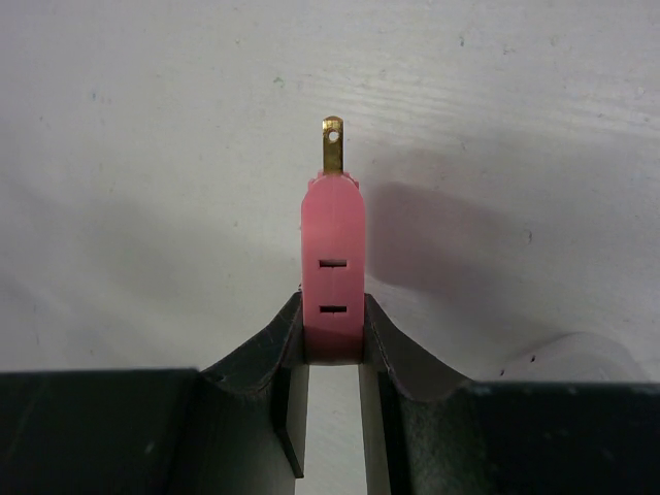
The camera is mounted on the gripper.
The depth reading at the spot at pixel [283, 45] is 19 cm.
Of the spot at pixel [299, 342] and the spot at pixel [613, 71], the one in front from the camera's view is the spot at pixel [299, 342].
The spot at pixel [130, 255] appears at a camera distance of 28 cm.
